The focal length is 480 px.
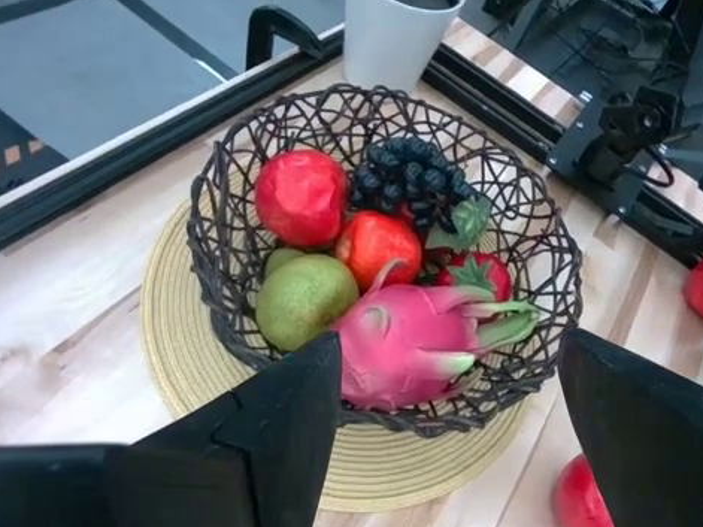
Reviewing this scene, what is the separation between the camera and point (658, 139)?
0.50m

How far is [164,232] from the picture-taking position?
45.5cm

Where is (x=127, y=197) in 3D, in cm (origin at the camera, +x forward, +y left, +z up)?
(46.7, 20.3, 6.0)

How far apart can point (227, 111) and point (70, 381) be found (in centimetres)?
30.7

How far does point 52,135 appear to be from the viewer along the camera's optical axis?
1592 mm

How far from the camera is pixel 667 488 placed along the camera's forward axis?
6.2 cm

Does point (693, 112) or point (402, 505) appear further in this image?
point (693, 112)

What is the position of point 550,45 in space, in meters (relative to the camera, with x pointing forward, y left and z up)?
(2.193, -0.938, 1.031)

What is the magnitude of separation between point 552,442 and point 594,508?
82mm

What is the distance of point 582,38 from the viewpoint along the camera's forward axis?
2306 millimetres

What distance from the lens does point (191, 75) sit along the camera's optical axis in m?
1.86

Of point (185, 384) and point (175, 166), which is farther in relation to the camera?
point (175, 166)

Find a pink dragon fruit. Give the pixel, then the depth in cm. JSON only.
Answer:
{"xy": [417, 345], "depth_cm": 31.8}

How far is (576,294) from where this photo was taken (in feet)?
1.21

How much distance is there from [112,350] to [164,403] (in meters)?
0.06

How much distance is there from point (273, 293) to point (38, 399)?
7.09 inches

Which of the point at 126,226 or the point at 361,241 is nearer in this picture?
the point at 361,241

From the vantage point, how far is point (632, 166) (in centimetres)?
61.8
